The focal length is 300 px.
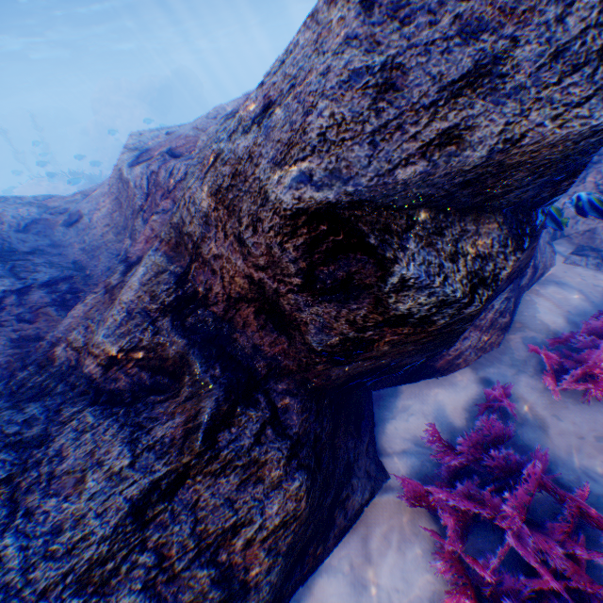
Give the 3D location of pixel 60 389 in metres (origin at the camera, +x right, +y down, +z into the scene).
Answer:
(-1.79, 0.66, 2.24)

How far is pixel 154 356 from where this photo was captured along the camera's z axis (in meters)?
2.31

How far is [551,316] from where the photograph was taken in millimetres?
3943

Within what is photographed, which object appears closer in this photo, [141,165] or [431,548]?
[431,548]

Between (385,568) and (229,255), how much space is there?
10.2ft

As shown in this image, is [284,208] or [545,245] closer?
[284,208]

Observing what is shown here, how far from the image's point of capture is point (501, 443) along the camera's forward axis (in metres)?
2.80

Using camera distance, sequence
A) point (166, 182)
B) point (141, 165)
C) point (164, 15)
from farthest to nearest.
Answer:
point (164, 15)
point (141, 165)
point (166, 182)

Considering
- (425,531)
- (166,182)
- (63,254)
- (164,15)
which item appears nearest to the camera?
(425,531)

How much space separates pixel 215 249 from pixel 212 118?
12.4 feet

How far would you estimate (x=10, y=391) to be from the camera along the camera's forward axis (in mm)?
2260

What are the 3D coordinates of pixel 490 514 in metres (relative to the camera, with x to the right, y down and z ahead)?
(1.48, 1.67, 2.36)

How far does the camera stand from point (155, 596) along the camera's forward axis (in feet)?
5.42

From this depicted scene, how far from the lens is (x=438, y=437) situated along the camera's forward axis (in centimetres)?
297

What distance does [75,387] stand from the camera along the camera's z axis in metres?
2.22

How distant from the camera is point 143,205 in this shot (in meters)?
4.16

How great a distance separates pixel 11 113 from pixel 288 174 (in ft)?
196

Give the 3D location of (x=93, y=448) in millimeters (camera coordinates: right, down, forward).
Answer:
(-1313, 932, 1905)

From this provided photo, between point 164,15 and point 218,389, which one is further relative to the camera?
point 164,15

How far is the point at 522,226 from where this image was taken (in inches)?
72.2

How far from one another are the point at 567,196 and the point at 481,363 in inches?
148

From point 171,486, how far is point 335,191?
1.95 m

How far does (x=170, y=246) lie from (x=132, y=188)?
116 inches
